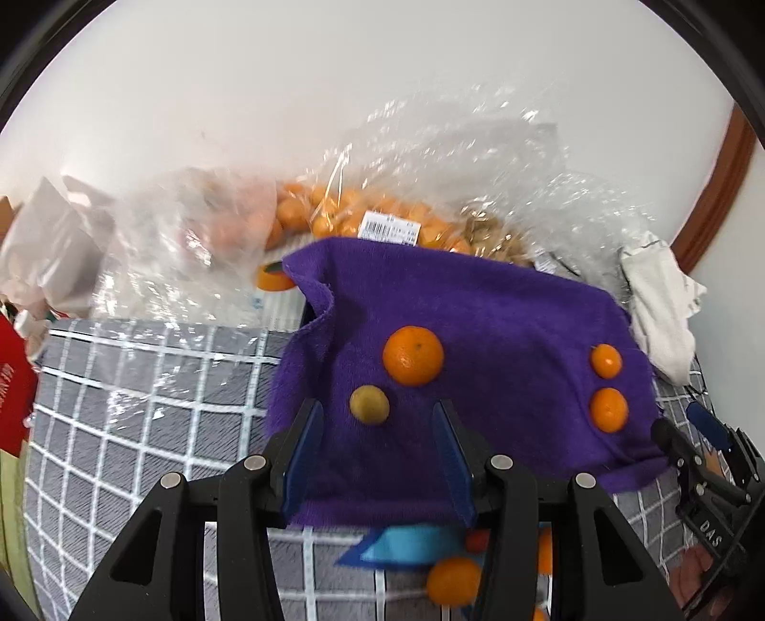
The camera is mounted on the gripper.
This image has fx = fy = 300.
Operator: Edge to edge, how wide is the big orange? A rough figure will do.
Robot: 0.04 m
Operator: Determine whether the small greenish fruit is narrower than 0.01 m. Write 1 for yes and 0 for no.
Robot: 0
